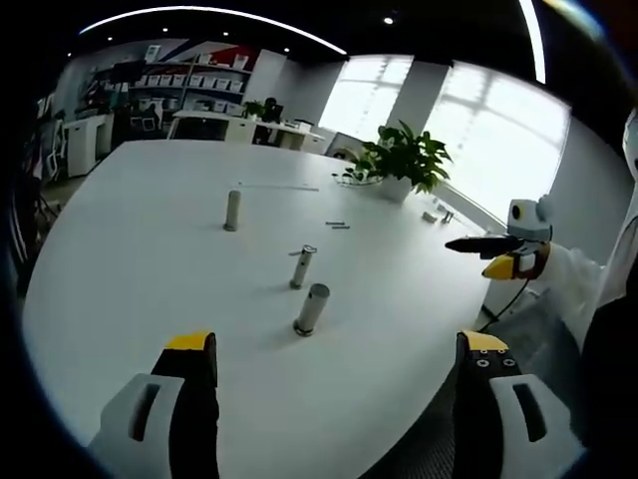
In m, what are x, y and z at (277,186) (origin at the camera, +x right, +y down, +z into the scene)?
(-0.155, -0.160, 0.563)

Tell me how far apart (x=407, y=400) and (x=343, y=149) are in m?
2.11

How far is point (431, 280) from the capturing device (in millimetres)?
424

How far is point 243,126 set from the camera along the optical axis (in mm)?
2312

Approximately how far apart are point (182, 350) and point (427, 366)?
0.28 metres

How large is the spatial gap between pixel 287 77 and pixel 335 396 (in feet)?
19.77

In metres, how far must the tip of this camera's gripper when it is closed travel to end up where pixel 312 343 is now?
0.11

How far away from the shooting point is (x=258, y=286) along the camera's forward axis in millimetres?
253

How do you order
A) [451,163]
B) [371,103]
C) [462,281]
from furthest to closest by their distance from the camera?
[371,103], [451,163], [462,281]

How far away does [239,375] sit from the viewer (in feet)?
0.50

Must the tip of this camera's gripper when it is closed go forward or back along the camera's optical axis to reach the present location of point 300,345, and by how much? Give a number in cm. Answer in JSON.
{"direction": "forward", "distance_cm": 9.0}

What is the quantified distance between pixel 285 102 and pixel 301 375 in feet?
19.28

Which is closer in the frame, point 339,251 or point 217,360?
point 217,360

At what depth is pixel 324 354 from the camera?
20.5cm

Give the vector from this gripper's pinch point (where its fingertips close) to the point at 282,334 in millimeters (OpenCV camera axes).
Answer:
(-58, 40, 93)

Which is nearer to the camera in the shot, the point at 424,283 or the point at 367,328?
the point at 367,328

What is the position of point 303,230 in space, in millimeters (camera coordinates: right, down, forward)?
(-57, -26, 411)

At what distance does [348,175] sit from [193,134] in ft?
12.44

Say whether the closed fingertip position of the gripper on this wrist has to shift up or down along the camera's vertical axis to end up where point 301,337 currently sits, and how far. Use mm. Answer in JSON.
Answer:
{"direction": "down", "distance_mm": 46}

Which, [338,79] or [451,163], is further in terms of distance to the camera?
[338,79]

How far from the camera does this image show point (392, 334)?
0.853 ft

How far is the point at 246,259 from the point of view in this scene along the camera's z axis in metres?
0.28

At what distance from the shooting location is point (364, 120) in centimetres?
310.5

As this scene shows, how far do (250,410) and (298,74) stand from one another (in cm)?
619.6

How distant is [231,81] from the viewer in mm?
3274

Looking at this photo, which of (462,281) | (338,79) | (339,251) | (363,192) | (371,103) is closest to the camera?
(339,251)

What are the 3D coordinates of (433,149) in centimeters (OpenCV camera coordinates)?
(42.7, -40.1, 76.2)
